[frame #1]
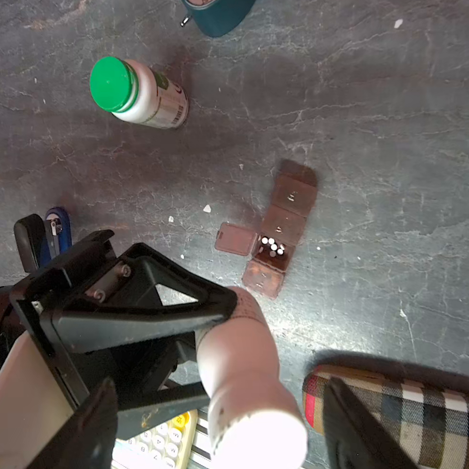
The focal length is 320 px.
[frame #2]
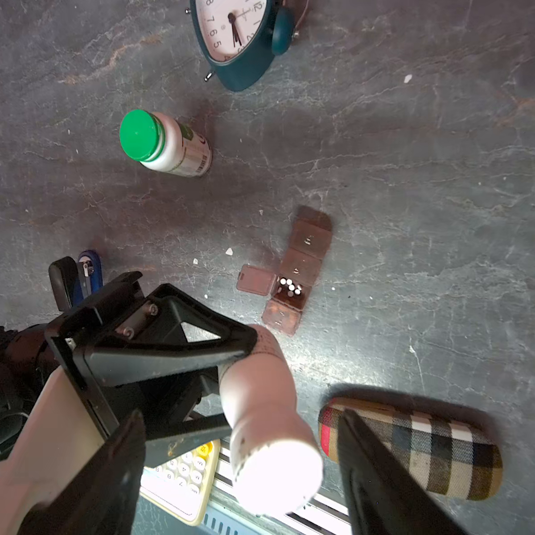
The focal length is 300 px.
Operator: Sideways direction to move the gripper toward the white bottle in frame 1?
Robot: left
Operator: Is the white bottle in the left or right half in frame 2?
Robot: left
